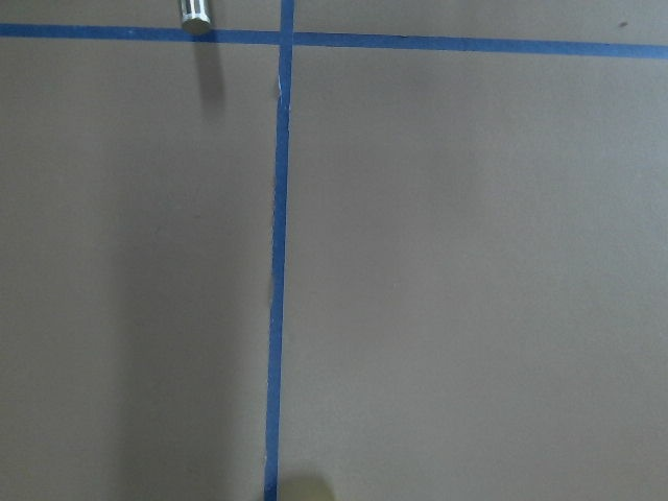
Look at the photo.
the spot at [476, 376] camera range: 0.37 metres.
the spot at [645, 339] depth from viewpoint: 0.37 metres.
sensor-to-spot at [518, 282] distance: 0.37 metres.
lens-to-spot at [115, 461] distance: 0.37 metres.
the spot at [45, 150] depth: 0.36 metres.
the spot at [476, 280] depth from viewpoint: 0.37 metres.
